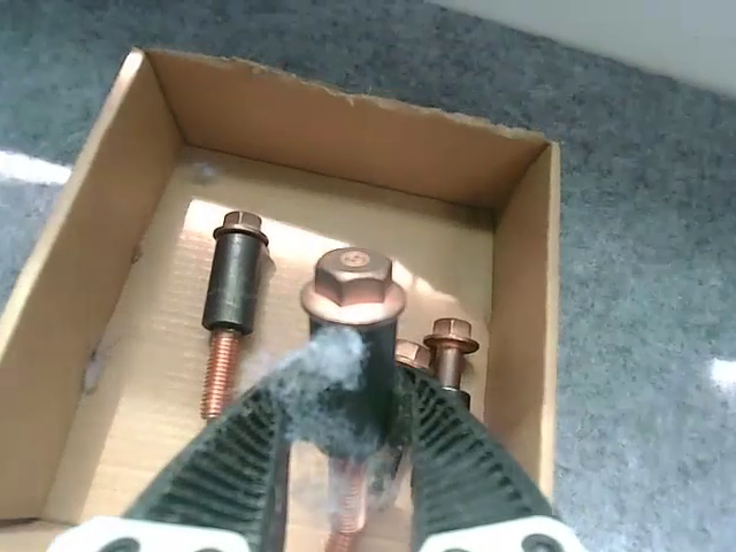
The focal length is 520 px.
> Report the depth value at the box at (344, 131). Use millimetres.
197 mm
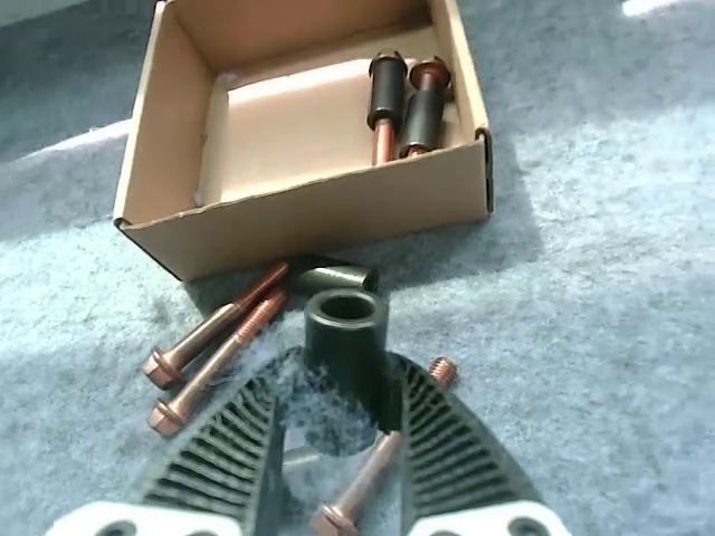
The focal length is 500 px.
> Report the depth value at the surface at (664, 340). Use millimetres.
181 mm
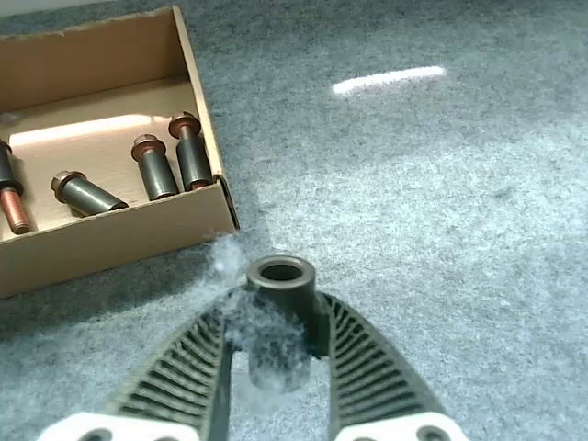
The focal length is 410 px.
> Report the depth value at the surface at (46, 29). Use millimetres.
351 mm
